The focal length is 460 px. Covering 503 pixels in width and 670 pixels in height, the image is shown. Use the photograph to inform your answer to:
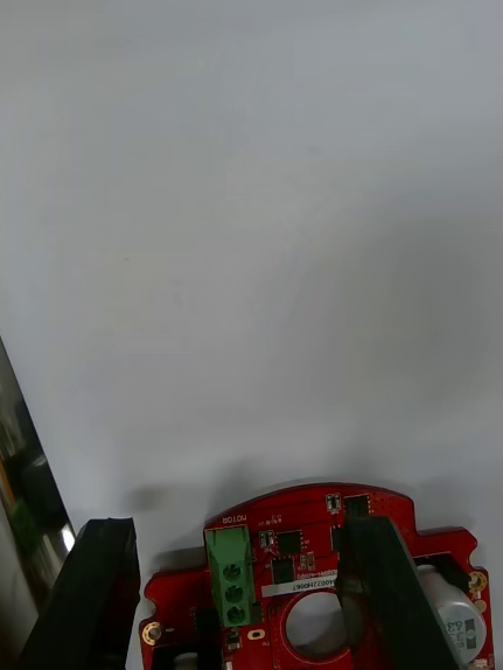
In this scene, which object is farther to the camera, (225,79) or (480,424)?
(480,424)

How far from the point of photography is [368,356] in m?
0.11

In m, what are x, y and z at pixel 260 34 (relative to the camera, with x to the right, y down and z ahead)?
(0.002, -0.063, 0.092)

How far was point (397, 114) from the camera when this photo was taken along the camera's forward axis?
0.10 metres

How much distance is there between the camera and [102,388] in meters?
0.11

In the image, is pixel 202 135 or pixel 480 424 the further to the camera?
pixel 480 424

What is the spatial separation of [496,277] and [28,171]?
0.358ft

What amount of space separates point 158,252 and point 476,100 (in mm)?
79

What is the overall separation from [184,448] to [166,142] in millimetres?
70

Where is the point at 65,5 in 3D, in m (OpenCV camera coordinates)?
(-0.037, -0.066, 0.087)

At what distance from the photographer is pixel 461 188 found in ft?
0.34

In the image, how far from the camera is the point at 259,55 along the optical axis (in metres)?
0.09

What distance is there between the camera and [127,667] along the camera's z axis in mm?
122

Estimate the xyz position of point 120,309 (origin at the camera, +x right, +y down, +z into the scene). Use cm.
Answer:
(-2.9, -0.6, 10.2)

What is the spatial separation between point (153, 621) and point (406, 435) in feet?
0.26

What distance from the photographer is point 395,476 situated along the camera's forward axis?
0.393 feet

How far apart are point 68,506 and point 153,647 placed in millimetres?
42

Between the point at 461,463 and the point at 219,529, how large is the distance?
0.211 ft

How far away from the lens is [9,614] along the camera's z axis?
4.30 inches

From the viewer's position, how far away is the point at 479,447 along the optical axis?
0.395 ft
